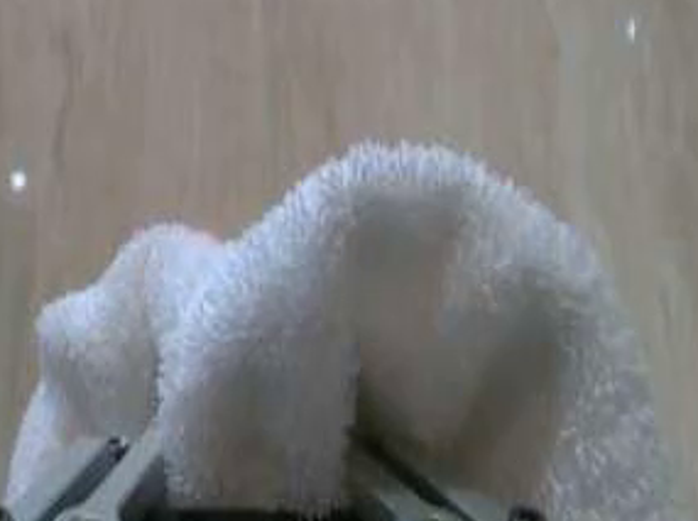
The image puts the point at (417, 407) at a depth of 163 mm.
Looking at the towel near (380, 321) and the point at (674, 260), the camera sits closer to the towel near (380, 321).
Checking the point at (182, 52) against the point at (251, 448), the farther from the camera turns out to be the point at (182, 52).
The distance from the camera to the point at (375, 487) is 151 mm.
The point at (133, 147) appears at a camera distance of 362 mm.
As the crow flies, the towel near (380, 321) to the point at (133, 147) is 235 mm.
